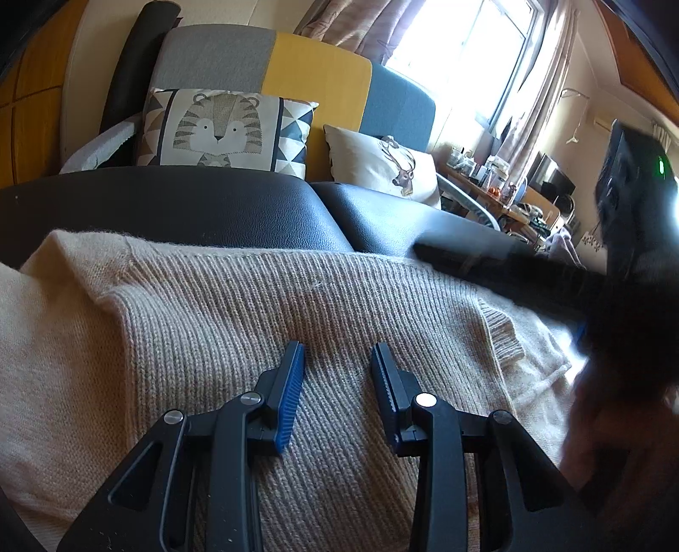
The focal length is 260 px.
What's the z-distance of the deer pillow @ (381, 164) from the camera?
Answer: 0.773 metres
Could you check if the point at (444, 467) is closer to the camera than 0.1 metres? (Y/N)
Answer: Y
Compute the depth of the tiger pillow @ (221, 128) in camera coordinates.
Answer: 0.550 metres
